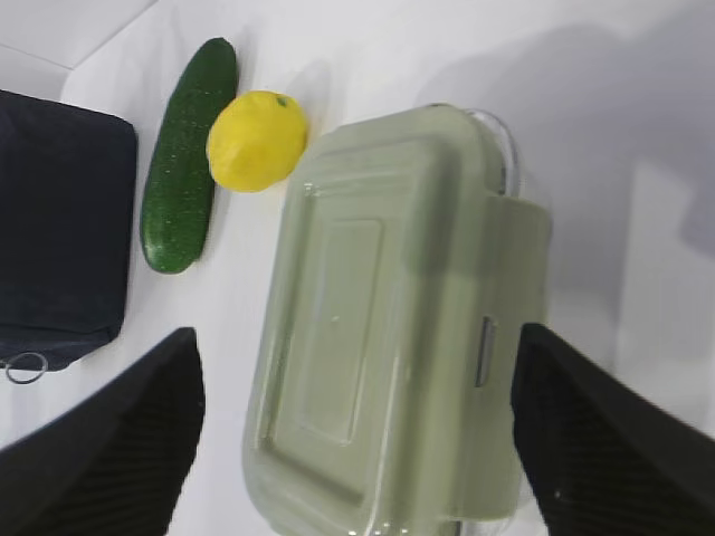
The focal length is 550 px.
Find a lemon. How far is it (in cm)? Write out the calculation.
Location: (258, 139)
Endpoints: (258, 91), (258, 191)
Apparent span = 191 - 91 = 100 px
Actual span ≈ 5.5 cm
Distance = focal length · actual span / apparent span = 550 · 5.5 / 100 = 30.2 cm
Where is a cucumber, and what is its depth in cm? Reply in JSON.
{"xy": [188, 172], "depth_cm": 37.0}
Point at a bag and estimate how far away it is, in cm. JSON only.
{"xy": [56, 235], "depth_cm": 44.8}
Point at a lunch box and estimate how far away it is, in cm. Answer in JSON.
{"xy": [391, 280], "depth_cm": 15.6}
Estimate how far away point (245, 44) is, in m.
0.41
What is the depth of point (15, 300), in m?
0.42
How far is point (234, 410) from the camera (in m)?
0.32
